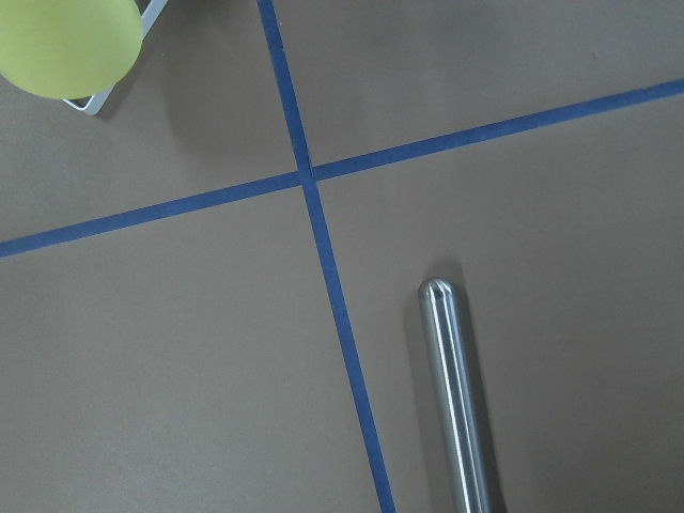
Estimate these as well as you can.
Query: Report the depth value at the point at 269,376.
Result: 0.340m
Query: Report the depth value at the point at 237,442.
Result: 0.343m
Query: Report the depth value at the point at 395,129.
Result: 0.331m
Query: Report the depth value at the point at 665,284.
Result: 0.338m
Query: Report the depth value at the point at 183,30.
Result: 0.326m
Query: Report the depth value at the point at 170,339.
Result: 0.338m
